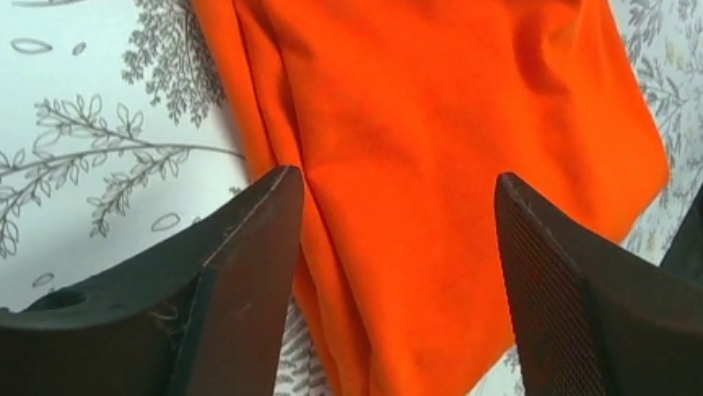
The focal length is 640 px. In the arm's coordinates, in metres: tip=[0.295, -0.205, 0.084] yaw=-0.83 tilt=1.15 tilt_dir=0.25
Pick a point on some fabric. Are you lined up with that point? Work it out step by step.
Fabric: pixel (402, 10)
Going straight down, the gripper lands at: (233, 172)
Gap right in the image ≈ 0.046 m
Gap up in the image ≈ 0.054 m
Image right, in the arm's axes = (cos(yaw), sin(yaw)) = (cos(-0.83), sin(-0.83)) = (0.675, -0.738)
Image up, in the arm's axes = (-sin(yaw), cos(yaw)) = (0.738, 0.675)
Move = gap right × image right + gap up × image up = 0.046 × (0.675, -0.738) + 0.054 × (0.738, 0.675) = (0.071, 0.003) m
New position = tip + move = (0.295, -0.205) + (0.071, 0.003) = (0.366, -0.202) m
Distance to move = √(0.071² + 0.003²) = 0.071 m
Lined up (within 0.02 m)? 0.071 ≥ 0.02, so no
